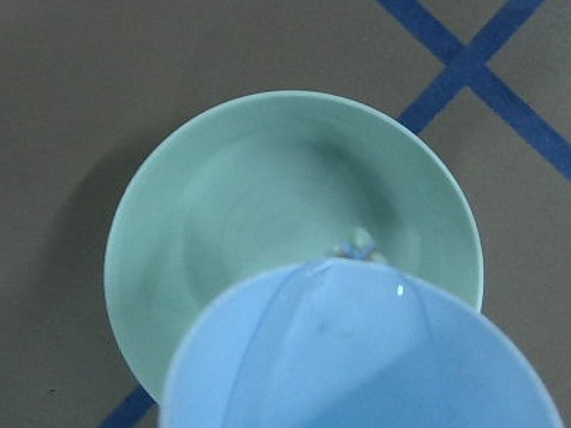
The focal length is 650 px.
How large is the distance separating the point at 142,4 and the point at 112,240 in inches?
3.70

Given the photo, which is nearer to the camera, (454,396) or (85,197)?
(454,396)

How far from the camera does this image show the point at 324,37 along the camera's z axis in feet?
0.79

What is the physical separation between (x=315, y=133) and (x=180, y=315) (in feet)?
0.28

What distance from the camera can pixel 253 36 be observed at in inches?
9.45

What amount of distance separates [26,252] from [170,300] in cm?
6.3

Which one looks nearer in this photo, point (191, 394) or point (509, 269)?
point (191, 394)

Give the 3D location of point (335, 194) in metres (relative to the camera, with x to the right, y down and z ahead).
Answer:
(0.019, -0.007, 0.243)

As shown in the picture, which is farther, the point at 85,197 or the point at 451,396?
the point at 85,197

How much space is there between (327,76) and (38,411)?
17.4 cm

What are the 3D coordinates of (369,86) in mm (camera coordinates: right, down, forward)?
(31, -48, 241)

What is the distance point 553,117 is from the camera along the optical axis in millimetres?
241

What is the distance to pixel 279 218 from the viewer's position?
0.805 feet

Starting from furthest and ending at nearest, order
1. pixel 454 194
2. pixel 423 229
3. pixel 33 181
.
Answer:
pixel 33 181 → pixel 423 229 → pixel 454 194

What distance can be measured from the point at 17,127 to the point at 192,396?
0.479 ft

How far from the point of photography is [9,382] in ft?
0.86

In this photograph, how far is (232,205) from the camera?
0.24 m

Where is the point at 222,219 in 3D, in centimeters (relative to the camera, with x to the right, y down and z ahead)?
(-2.4, 0.2, 24.5)

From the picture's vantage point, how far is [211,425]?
16.6 centimetres

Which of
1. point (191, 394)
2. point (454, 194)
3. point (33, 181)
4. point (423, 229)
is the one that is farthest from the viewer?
point (33, 181)

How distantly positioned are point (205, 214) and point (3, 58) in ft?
0.32

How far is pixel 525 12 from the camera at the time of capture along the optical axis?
235 mm

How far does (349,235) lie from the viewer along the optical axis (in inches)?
9.65
